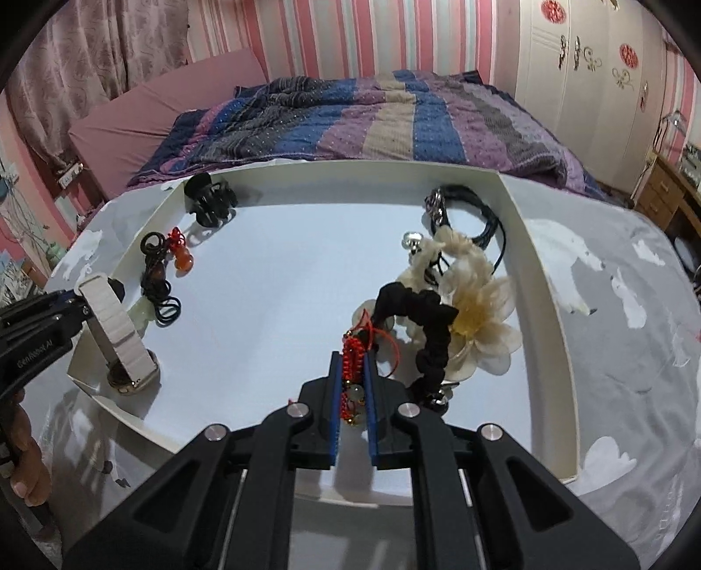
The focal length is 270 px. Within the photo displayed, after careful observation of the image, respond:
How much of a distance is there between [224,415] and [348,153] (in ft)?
2.73

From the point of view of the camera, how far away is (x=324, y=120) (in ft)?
3.21

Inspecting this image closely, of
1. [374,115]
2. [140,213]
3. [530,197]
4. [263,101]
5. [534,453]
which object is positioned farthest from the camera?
[263,101]

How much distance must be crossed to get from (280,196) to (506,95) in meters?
2.08

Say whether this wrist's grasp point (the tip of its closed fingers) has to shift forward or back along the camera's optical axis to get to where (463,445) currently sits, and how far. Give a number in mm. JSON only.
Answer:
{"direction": "back", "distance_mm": 65}

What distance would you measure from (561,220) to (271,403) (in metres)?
0.30

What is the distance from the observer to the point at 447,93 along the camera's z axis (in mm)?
1201

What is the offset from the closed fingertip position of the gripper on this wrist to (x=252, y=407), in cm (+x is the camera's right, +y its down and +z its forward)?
(-5.7, 3.1, 0.6)

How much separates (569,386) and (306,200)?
247mm

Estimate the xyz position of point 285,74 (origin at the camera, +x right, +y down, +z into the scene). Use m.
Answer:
(-0.651, -2.112, 1.995)

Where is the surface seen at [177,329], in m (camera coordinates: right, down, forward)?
(-0.129, 0.031, 0.170)

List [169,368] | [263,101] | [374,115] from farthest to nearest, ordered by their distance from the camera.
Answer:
1. [263,101]
2. [374,115]
3. [169,368]

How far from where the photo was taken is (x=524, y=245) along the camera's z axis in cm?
15.9

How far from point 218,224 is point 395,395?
0.751 ft

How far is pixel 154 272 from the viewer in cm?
19.0

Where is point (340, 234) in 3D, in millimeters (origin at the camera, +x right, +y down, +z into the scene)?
(-8, -43, 212)

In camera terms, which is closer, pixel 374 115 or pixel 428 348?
pixel 428 348

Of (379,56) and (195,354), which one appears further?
(379,56)

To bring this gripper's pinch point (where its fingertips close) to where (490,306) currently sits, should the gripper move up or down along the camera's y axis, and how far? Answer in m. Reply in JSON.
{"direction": "up", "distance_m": 0.027}

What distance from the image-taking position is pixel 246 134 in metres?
0.99

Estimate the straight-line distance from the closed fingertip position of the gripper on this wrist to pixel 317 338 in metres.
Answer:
0.04

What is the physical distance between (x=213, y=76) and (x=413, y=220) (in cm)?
229.1

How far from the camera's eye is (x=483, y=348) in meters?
0.14

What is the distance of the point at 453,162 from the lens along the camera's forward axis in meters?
0.71

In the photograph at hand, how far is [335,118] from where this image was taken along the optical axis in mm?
988

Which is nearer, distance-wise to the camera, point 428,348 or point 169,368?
point 428,348

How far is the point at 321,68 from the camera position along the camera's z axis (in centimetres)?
191.6
